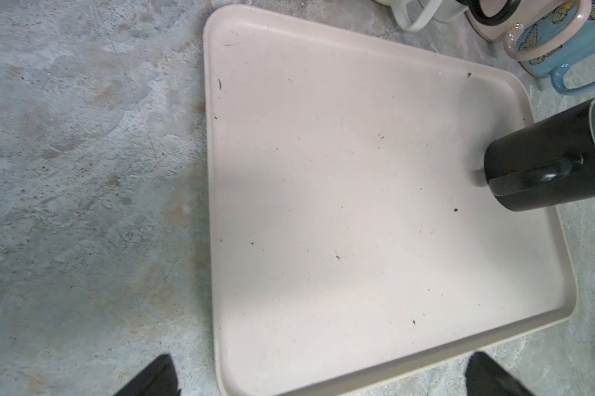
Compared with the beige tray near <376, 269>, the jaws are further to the left in the image.
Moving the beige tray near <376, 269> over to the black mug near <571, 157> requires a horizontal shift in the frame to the right.
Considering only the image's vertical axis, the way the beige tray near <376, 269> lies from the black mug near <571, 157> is down.
